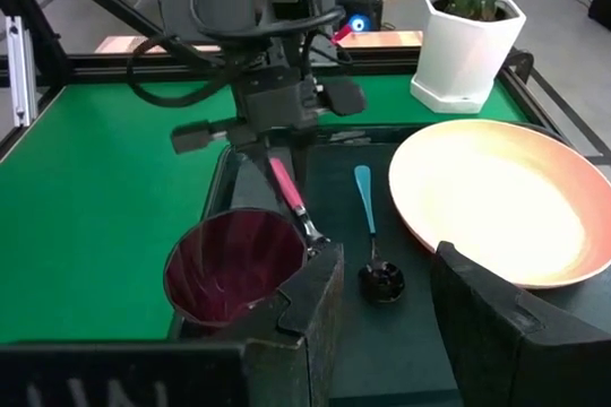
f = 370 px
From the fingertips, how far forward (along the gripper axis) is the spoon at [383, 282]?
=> 196 mm.
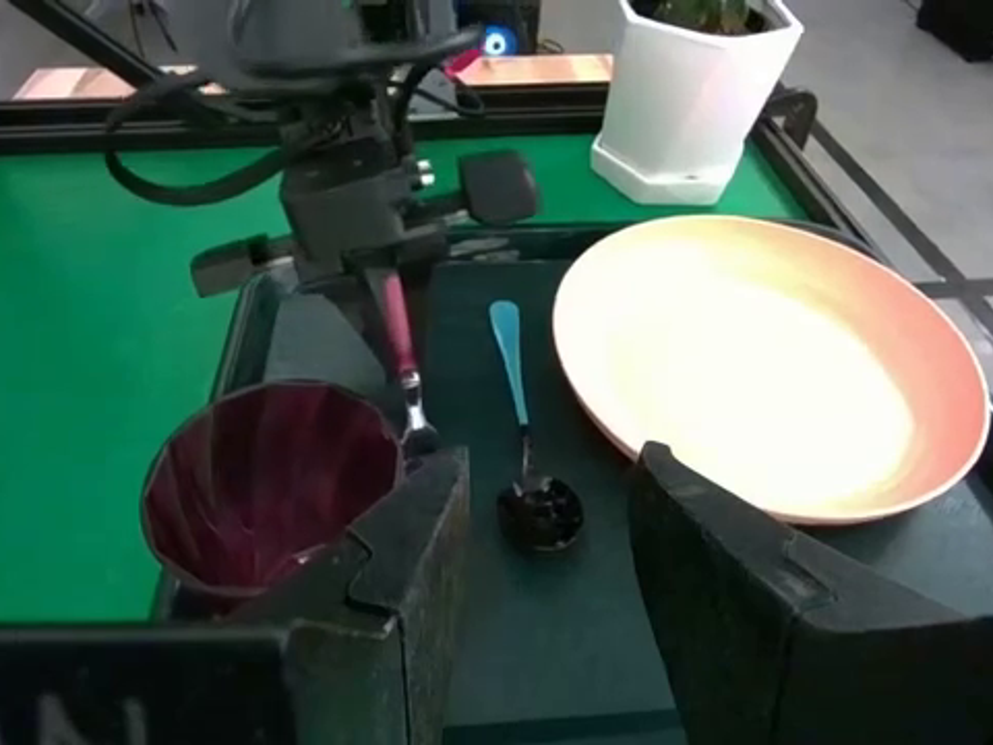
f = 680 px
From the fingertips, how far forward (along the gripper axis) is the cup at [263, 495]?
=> 150 mm.
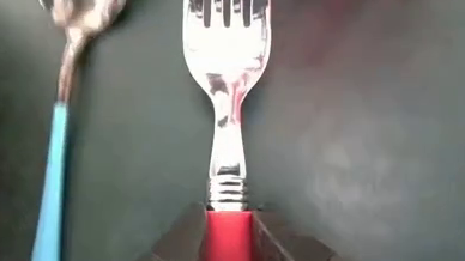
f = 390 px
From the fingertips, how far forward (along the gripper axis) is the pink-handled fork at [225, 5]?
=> 35 mm.
